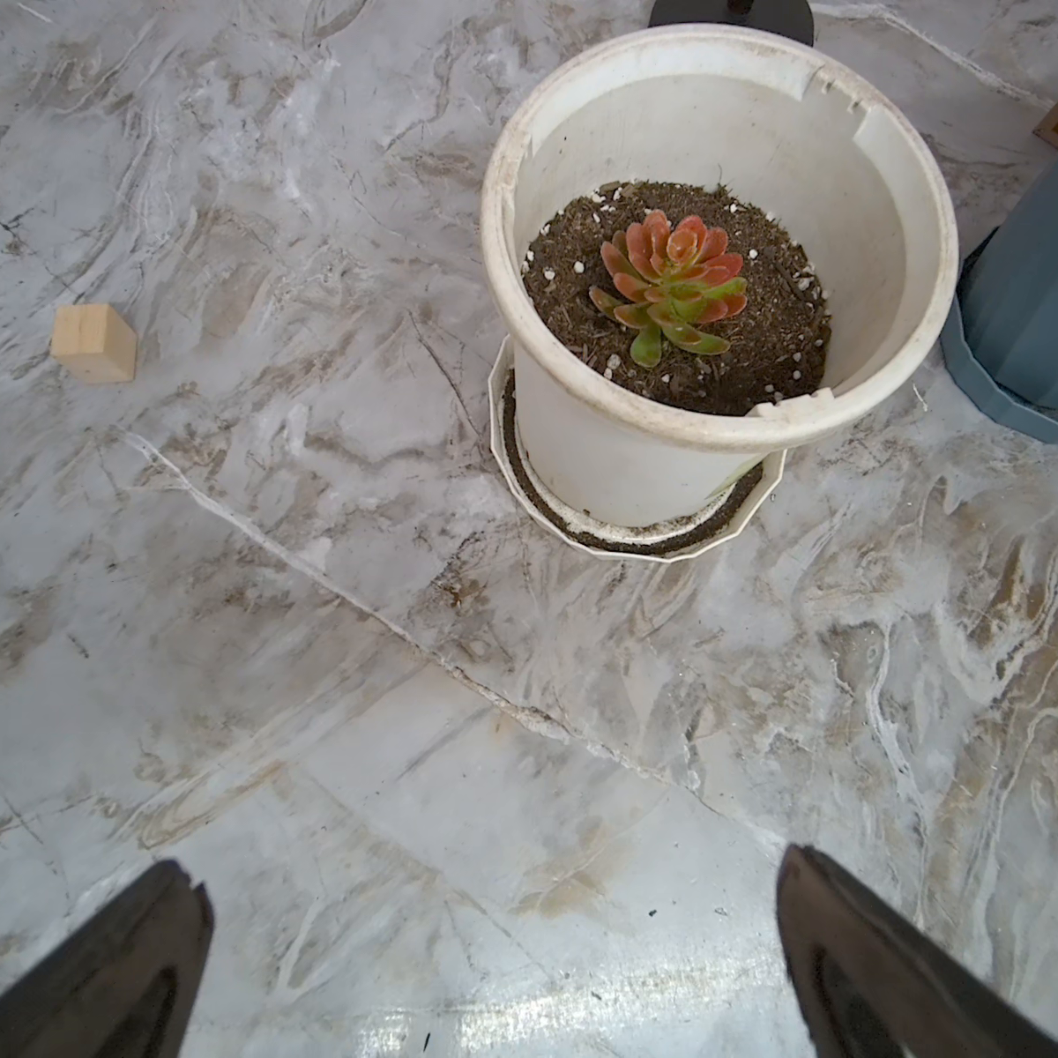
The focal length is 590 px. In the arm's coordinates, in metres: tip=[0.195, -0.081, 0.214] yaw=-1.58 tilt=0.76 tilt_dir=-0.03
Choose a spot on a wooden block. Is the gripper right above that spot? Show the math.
Wooden block: pixel (94, 340)
Where the gripper would land: (484, 789)
Error right in the image ≈ -0.215 m
Error up in the image ≈ 0.221 m
Image right, in the arm's axes = (cos(yaw), sin(yaw)) = (cos(-1.58), sin(-1.58)) = (-0.009, -1.000)
Image up, in the arm's axes = (-sin(yaw), cos(yaw)) = (1.000, -0.009)
Move = error right × image right + error up × image up = -0.215 × (-0.009, -1.000) + 0.221 × (1.000, -0.009) = (0.223, 0.213) m
New position = tip + move = (0.195, -0.081) + (0.223, 0.213) = (0.418, 0.132) m
Length of the move = √(0.223² + 0.213²) = 0.308 m
Lined up (within 0.02 m)? 0.308 ≥ 0.02, so no
